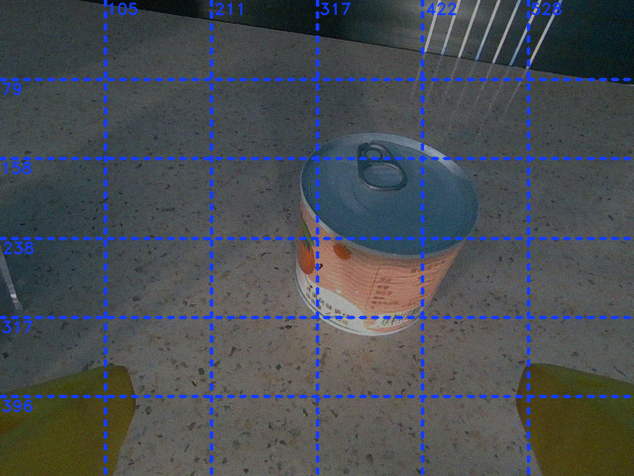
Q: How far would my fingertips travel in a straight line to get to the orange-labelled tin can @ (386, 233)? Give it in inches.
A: approx 2.8 inches
